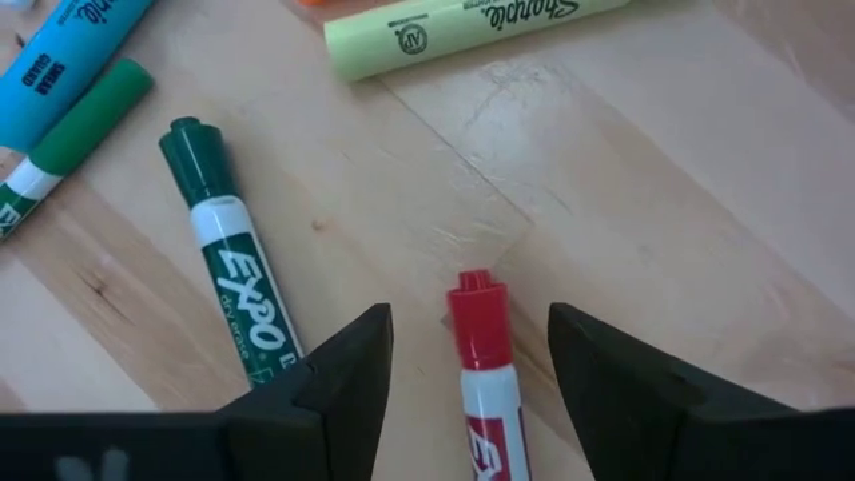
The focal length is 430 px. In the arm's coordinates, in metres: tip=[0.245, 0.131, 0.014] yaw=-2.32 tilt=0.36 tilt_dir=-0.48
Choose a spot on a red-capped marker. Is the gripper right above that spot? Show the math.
Red-capped marker: at (484, 368)
Going straight down, the gripper lands at: (471, 306)
Gap right in the picture ≈ 0.004 m
Gap up in the picture ≈ -0.018 m
Picture right, in the arm's axes = (cos(yaw), sin(yaw)) = (cos(-2.32), sin(-2.32)) = (-0.681, -0.732)
Picture up, in the arm's axes = (-sin(yaw), cos(yaw)) = (0.732, -0.681)
Move = gap right × picture right + gap up × picture up = 0.004 × (-0.681, -0.732) + (-0.018) × (0.732, -0.681) = (-0.016, 0.009) m
Target = tip + move = (0.245, 0.131) + (-0.016, 0.009) = (0.229, 0.140) m
Distance to move = √((-0.016)² + 0.009²) = 0.018 m
Lined up (within 0.02 m)? 0.018 < 0.02, so yes
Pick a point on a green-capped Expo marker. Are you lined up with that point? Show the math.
Green-capped Expo marker: at (230, 273)
Going straight down, the gripper lands at: (471, 306)
Gap right in the picture ≈ -0.072 m
Gap up in the picture ≈ 0.008 m
Picture right, in the arm's axes = (cos(yaw), sin(yaw)) = (cos(-2.32), sin(-2.32)) = (-0.681, -0.732)
Picture up, in the arm's axes = (-sin(yaw), cos(yaw)) = (0.732, -0.681)
Move = gap right × picture right + gap up × picture up = -0.072 × (-0.681, -0.732) + 0.008 × (0.732, -0.681) = (0.055, 0.047) m
Target = tip + move = (0.245, 0.131) + (0.055, 0.047) = (0.300, 0.178) m
Distance to move = √(0.055² + 0.047²) = 0.072 m
Lined up (within 0.02 m)? 0.072 ≥ 0.02, so no
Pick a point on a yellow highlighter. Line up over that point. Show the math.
Yellow highlighter: at (476, 27)
Going straight down, the gripper lands at: (471, 306)
Gap right in the picture ≈ 0.002 m
Gap up in the picture ≈ 0.081 m
Picture right, in the arm's axes = (cos(yaw), sin(yaw)) = (cos(-2.32), sin(-2.32)) = (-0.681, -0.732)
Picture up, in the arm's axes = (-sin(yaw), cos(yaw)) = (0.732, -0.681)
Move = gap right × picture right + gap up × picture up = 0.002 × (-0.681, -0.732) + 0.081 × (0.732, -0.681) = (0.058, -0.057) m
Target = tip + move = (0.245, 0.131) + (0.058, -0.057) = (0.303, 0.074) m
Distance to move = √(0.058² + (-0.057)²) = 0.081 m
Already lined up (within 0.02 m)? 0.081 ≥ 0.02, so no
